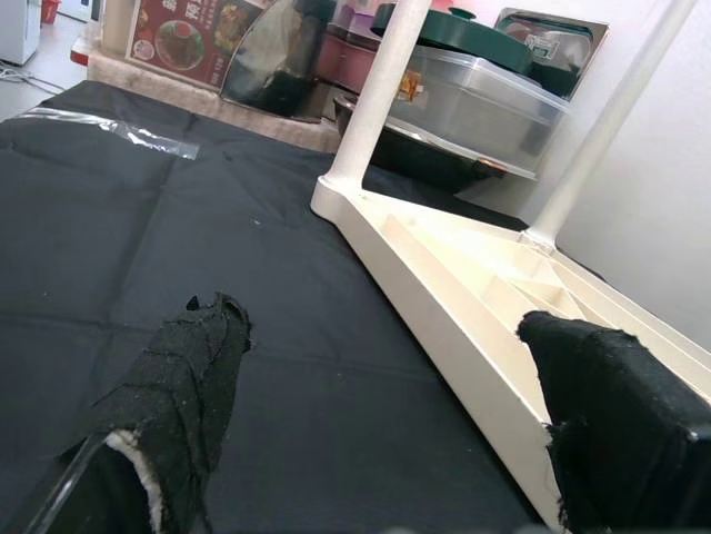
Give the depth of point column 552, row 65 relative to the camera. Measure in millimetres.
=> around 830mm
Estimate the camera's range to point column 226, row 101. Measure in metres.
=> around 0.88m
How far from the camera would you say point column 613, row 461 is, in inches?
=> around 3in
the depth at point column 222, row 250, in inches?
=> around 13in
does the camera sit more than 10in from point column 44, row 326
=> no
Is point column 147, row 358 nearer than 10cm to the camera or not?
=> yes
